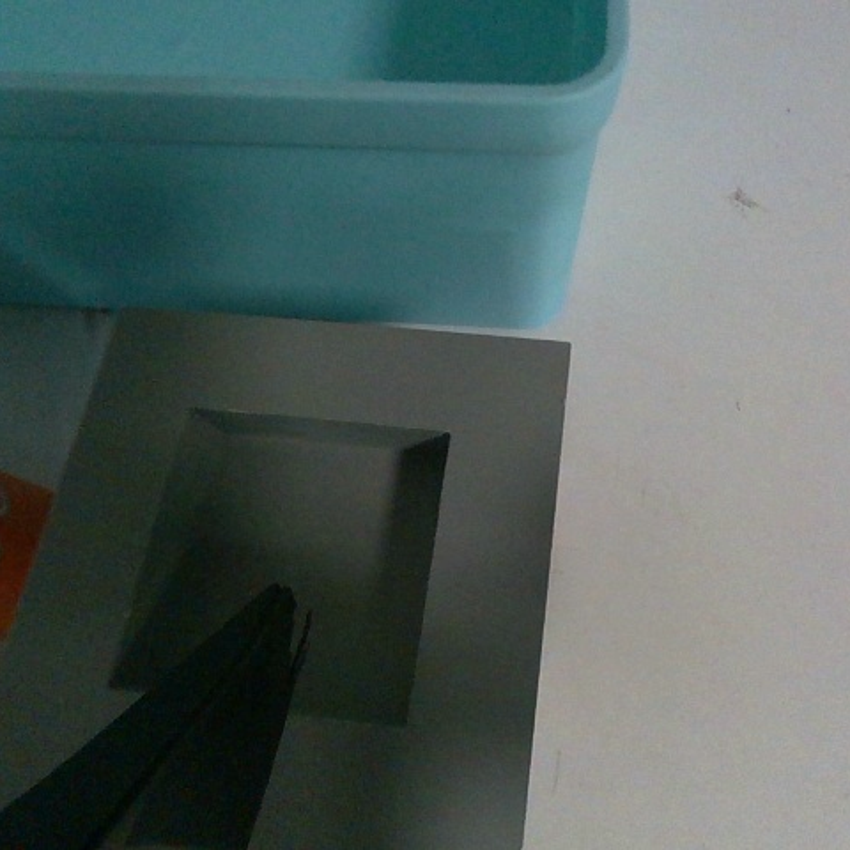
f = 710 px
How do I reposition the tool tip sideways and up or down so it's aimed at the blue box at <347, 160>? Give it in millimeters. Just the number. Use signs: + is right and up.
[-40, +45]
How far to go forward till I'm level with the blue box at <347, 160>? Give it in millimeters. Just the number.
85
